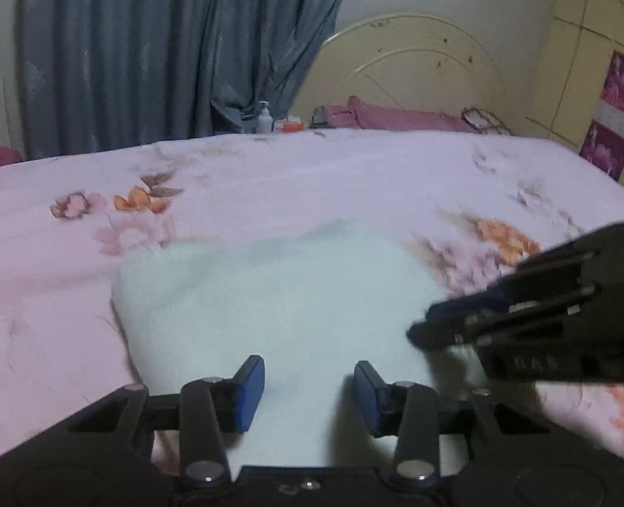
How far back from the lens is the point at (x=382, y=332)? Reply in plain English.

Looking through the camera, the point at (x=382, y=332) is about 19.2 cm away.

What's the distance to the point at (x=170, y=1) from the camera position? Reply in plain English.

The estimated depth of the point at (x=170, y=1) from the camera is 103.8 cm.

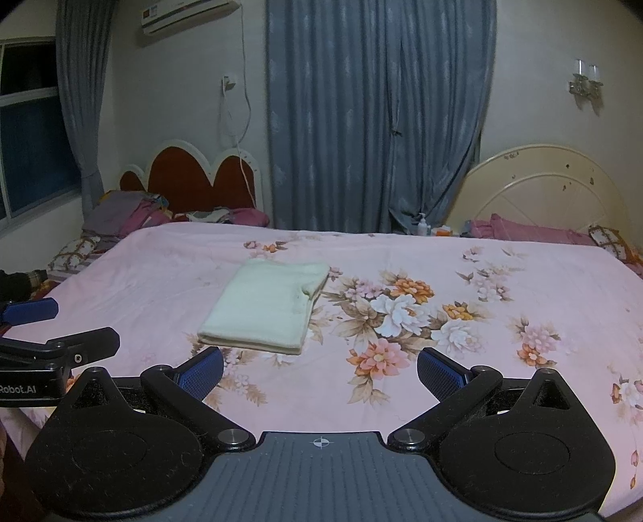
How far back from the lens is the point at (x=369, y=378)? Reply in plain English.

Looking through the camera, the point at (x=369, y=378) is about 41.1 cm away.

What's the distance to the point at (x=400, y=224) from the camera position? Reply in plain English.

The estimated depth of the point at (x=400, y=224) from the camera is 184.7 cm.

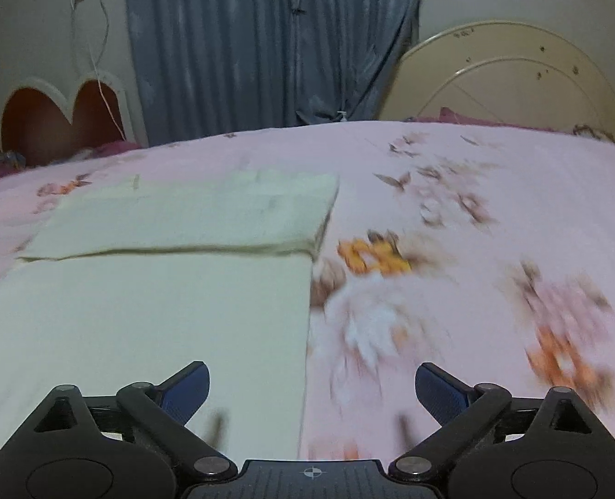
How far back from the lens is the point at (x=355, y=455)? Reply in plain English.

Looking through the camera, the point at (x=355, y=455) is about 15.7 cm away.

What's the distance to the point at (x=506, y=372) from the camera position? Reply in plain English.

The estimated depth of the point at (x=506, y=372) from the camera is 18.7 cm.

